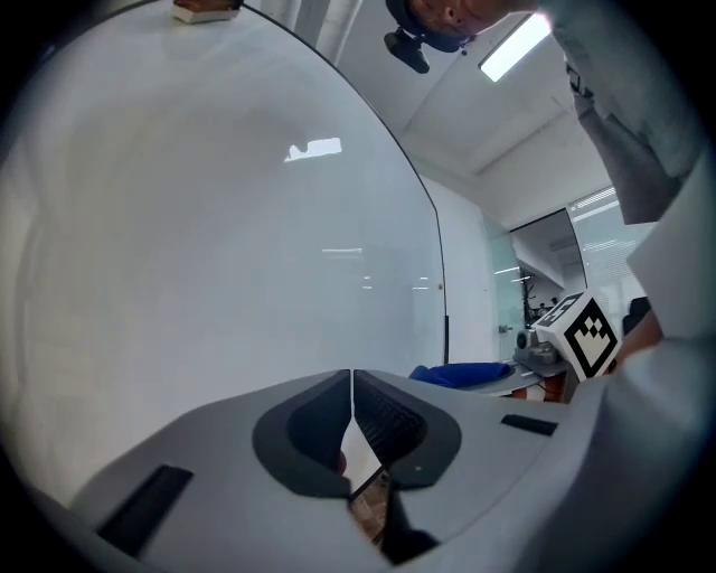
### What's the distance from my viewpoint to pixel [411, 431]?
Approx. 0.056 m.

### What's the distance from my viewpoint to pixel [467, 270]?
Approx. 1.452 m.

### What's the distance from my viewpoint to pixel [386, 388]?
Approx. 0.076 m.

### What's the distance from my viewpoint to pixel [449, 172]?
Approx. 1.853 m.

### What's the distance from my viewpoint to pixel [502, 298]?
Approx. 1.622 m.

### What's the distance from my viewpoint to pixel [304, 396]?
Approx. 0.067 m.

